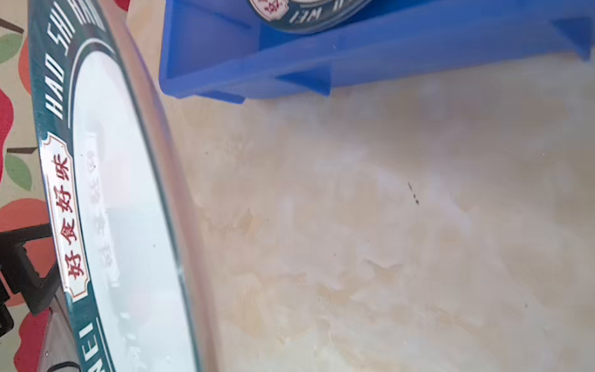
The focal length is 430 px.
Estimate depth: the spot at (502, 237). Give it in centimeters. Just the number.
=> 25.6
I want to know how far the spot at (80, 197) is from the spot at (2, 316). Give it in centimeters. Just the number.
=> 18.7
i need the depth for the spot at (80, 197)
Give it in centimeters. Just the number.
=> 18.1
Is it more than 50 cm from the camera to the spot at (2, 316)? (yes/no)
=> no
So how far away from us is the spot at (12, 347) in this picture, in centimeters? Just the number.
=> 71.5
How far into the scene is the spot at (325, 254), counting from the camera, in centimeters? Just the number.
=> 33.2
